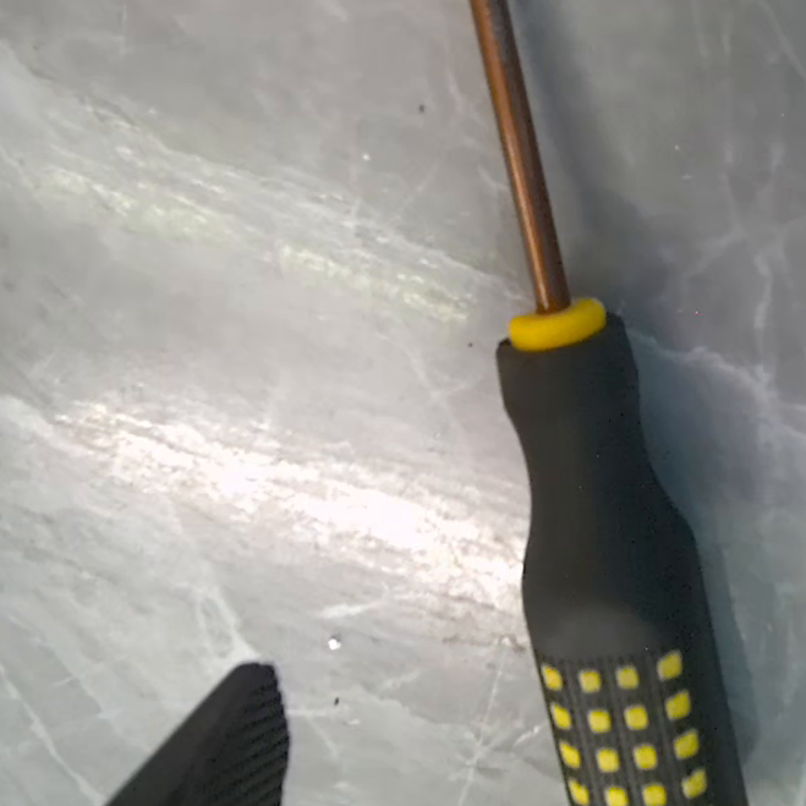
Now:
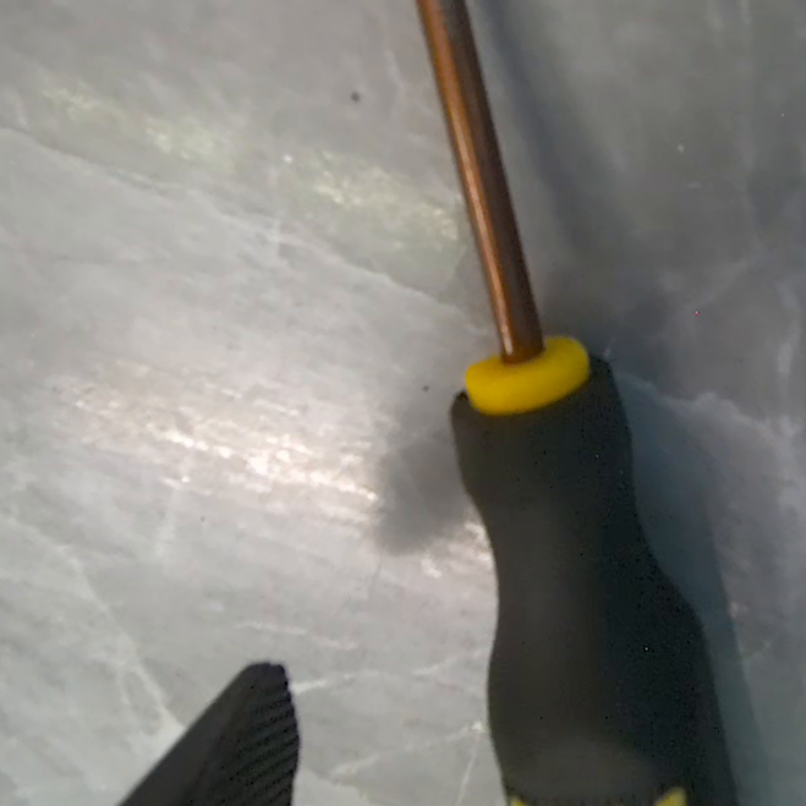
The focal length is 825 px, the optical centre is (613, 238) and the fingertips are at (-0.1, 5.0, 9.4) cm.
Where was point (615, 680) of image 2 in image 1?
[626, 560]
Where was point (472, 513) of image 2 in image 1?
[510, 434]
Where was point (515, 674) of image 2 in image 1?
[544, 558]
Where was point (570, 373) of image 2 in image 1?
[592, 320]
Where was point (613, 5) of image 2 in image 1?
[625, 37]
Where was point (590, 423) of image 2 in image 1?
[607, 357]
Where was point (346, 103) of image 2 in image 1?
[414, 113]
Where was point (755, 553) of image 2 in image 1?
[738, 482]
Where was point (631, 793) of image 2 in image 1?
[638, 653]
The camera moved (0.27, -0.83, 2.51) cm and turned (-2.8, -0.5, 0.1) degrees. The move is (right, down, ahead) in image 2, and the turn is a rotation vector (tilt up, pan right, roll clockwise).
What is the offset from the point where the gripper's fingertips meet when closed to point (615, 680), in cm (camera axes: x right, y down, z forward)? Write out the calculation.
Same point in image 1: (626, 560)
Lens distortion: small
With the camera's turn undone = (626, 560) rotated by (2.8, 0.5, -0.1) degrees = (633, 514)
Disparity in y = 514 - 680 = -166 px
Pixels from centre = 514 - 238 = 276 px
Depth = (focal length × move down - pixels from centre × move ahead) / disparity = (825 × (-0.83) - 276 × 2.51) / (-166) = (-684.75 - 692.76) / (-166) = -1377.51 / (-166) = 8.3 cm
Right of the camera ≈ 0.0 cm
Down from the camera ≈ 4.2 cm
Offset = (right, down, depth) - fingertips = (0.0, 4.2, 8.3) - (-0.1, 5.0, 9.4) = (0.1, -0.8, -1.1) cm
If I closed now, would that point be between the fingertips? maybe
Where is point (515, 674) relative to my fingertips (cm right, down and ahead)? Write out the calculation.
Same point in image 1: (544, 558)
Lens distortion: small
With the camera's turn undone = (544, 558) rotated by (2.8, 0.5, -0.1) degrees = (553, 512)
Disparity in y = 512 - 674 = -162 px
Pixels from centre = 512 - 238 = 274 px
Depth = (focal length × move down - pixels from centre × move ahead) / disparity = (825 × (-0.83) - 274 × 2.51) / (-162) = (-684.75 - 687.74) / (-162) = -1372.49 / (-162) = 8.5 cm
Right of the camera ≈ -1.0 cm
Down from the camera ≈ 4.2 cm
Offset = (right, down, depth) - fingertips = (-1.0, 4.2, 8.5) - (-0.1, 5.0, 9.4) = (-0.9, -0.8, -0.9) cm
If I closed now, would that point be between the fingertips? maybe
